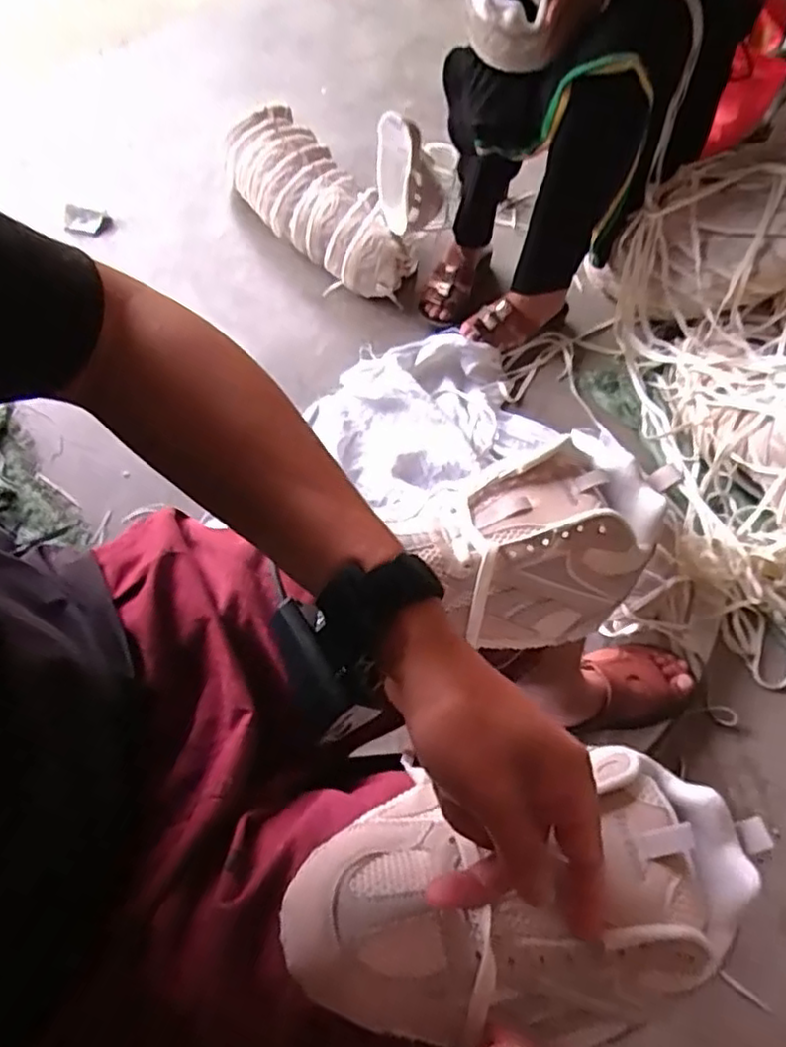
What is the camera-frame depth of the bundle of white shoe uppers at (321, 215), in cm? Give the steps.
Opposite edges: (232, 127), (401, 287)
True span parallel to the image plane ≈ 41.6 cm
Span in the image = sqrt((401 - 232)^2 + (287 - 127)^2) = 233 px
Focal length ≈ 670 px
Depth = focal length * true span / span in the image = 670 * 41.6 / 233 = 119.6 cm
